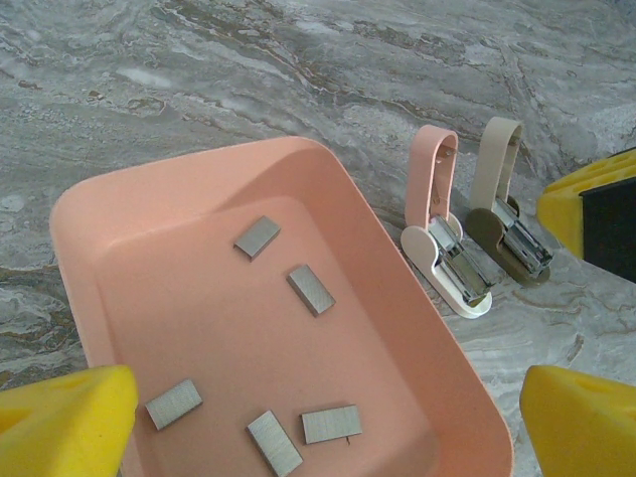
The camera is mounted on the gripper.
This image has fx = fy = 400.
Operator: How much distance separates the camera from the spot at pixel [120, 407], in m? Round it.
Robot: ~0.09 metres
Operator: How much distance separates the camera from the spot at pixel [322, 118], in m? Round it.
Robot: ~0.28 metres
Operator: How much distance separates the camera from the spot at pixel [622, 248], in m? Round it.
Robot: ~0.18 metres
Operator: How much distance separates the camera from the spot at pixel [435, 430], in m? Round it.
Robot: ~0.19 metres
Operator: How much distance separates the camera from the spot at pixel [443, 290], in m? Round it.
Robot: ~0.23 metres
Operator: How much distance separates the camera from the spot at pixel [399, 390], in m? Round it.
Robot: ~0.20 metres
